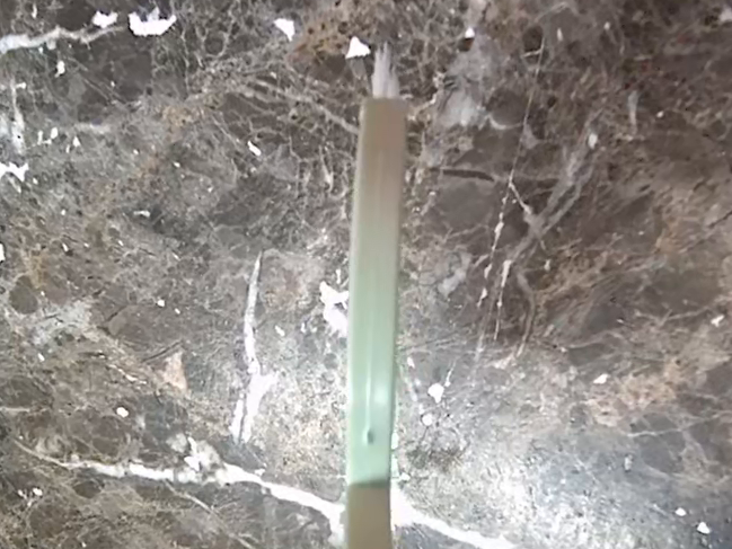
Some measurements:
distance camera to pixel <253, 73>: 28.3cm.
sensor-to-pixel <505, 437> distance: 25.8cm.
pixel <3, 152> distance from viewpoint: 33.7cm.
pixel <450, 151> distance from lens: 25.6cm.
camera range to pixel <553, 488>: 25.2cm.
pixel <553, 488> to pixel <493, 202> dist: 9.2cm.
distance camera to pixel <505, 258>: 25.2cm.
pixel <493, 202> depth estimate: 25.2cm.
